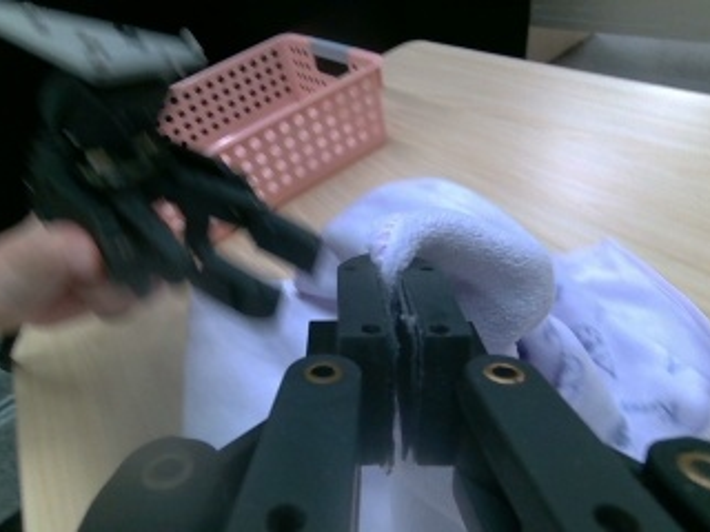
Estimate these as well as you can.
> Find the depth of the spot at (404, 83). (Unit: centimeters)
59.0 centimeters
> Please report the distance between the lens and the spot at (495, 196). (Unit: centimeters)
38.8 centimeters
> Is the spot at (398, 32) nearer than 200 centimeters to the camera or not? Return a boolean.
True
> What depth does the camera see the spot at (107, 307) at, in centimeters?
25.8 centimeters
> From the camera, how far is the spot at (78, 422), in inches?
12.7 inches
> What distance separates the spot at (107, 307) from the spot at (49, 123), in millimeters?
98 millimeters
